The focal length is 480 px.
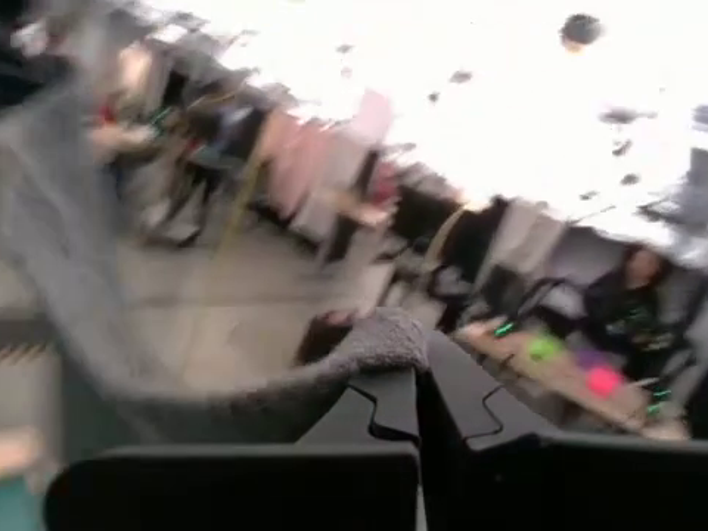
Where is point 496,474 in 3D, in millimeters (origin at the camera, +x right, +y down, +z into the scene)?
(16, 24, 54)

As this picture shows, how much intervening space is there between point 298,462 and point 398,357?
0.053 m

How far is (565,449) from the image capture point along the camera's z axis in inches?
1.62

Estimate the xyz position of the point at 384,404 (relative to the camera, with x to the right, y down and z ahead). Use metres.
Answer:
(0.004, 0.020, 0.069)

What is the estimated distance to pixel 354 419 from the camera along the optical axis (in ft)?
0.211

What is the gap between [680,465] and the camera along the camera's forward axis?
0.035 meters

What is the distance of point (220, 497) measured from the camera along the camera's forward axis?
36mm

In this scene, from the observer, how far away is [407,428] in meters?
0.063

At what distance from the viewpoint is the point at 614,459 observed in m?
0.036

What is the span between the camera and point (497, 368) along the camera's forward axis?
8.002ft

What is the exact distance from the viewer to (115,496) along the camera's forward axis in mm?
36

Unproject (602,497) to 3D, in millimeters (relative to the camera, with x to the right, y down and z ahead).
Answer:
(19, 18, 36)

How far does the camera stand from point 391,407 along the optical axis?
0.068m
